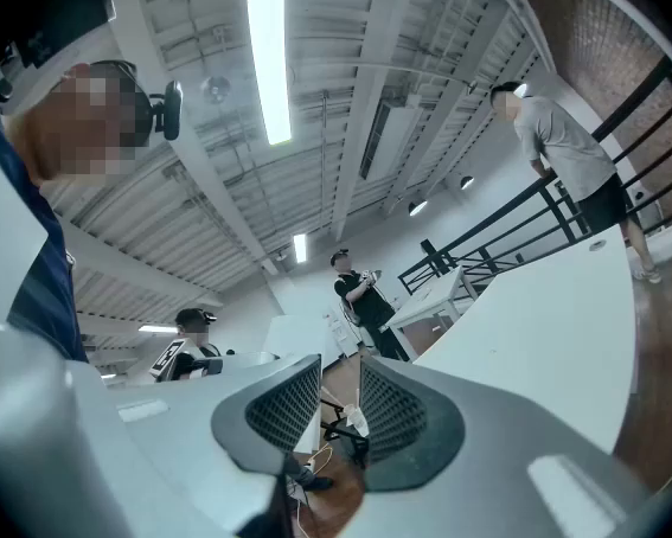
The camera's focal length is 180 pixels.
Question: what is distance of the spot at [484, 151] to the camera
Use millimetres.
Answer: 3735 mm.

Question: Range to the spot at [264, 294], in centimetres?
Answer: 425.1 cm.

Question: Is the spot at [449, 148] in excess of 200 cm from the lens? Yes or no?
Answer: Yes.

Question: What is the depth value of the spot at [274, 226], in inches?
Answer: 127.3 in.

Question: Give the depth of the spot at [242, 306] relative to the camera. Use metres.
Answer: 4.125 m.

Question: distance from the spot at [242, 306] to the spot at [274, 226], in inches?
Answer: 88.7 in.

